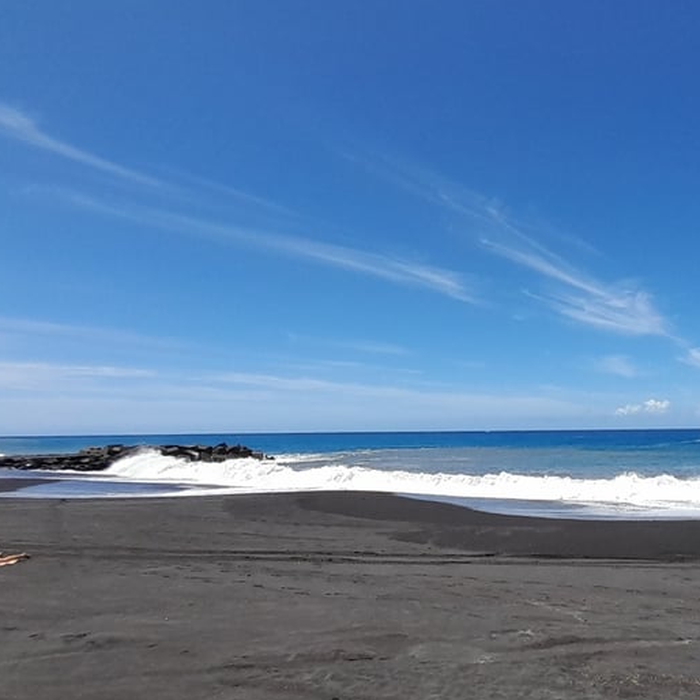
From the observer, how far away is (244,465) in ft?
124

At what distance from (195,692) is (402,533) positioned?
10750mm

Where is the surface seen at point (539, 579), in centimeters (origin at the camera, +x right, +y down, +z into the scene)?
(327, 397, 1029)

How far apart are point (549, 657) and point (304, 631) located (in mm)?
2775

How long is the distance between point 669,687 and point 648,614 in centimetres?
271

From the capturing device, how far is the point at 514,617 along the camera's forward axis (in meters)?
7.89

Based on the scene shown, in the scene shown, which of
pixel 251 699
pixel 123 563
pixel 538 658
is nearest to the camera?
pixel 251 699

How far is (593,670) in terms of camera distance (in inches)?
236

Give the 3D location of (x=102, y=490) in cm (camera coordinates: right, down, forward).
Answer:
(-1174, 680, 2918)

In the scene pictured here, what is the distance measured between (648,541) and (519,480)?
15.0 m

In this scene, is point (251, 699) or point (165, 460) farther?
point (165, 460)

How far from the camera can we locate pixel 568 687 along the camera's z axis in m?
5.59

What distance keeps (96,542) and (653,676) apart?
38.7 feet

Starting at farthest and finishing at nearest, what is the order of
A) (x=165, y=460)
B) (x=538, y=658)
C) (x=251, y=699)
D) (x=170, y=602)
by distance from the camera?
1. (x=165, y=460)
2. (x=170, y=602)
3. (x=538, y=658)
4. (x=251, y=699)

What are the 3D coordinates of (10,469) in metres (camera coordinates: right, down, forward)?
(-28.10, 10.05, 51.06)

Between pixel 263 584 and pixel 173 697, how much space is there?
14.5 feet

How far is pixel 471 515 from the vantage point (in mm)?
18680

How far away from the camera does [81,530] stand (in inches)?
618

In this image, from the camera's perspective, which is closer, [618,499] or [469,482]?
[618,499]

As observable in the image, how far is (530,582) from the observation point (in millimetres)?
10063

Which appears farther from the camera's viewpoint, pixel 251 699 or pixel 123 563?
pixel 123 563

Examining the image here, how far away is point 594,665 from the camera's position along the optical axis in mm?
6161

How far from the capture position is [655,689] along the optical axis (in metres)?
5.55
